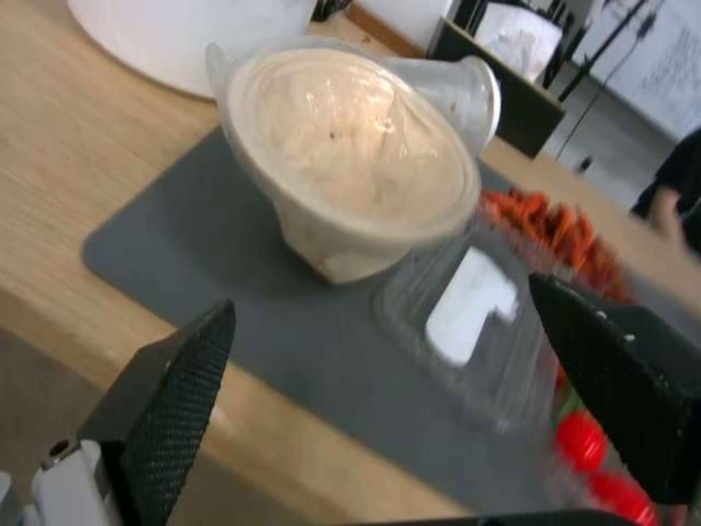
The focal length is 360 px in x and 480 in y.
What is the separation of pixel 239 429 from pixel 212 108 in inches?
8.40

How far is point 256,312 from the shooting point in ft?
0.643

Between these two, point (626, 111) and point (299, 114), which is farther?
point (626, 111)

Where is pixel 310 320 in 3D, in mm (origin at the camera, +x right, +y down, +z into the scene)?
(-24, 23, 208)

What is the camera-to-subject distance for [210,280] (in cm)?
19.6

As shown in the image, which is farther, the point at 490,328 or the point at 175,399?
the point at 490,328

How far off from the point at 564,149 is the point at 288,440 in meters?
2.867

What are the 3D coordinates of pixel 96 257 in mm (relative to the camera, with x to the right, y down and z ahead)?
(-128, -4, 176)

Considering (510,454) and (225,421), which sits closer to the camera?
(225,421)

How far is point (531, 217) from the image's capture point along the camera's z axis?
0.391m

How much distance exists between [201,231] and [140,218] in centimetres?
3.3

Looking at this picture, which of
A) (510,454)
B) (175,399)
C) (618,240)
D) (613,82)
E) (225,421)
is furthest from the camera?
(613,82)

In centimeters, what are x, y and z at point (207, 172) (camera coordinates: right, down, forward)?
(-10.0, -4.9, 24.4)

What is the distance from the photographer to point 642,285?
20.23 inches

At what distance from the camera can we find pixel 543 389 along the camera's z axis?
242mm

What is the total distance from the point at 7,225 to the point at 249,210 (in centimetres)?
12.1

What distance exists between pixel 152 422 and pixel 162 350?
0.059 ft

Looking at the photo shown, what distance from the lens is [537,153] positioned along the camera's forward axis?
23.91 inches

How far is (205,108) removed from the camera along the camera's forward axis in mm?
288

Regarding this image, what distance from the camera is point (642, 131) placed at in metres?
2.317

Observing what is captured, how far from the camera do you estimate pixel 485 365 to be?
0.241 meters

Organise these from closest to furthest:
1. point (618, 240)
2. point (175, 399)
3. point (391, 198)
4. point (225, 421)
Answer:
point (175, 399)
point (225, 421)
point (391, 198)
point (618, 240)

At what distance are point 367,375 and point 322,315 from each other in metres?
0.038
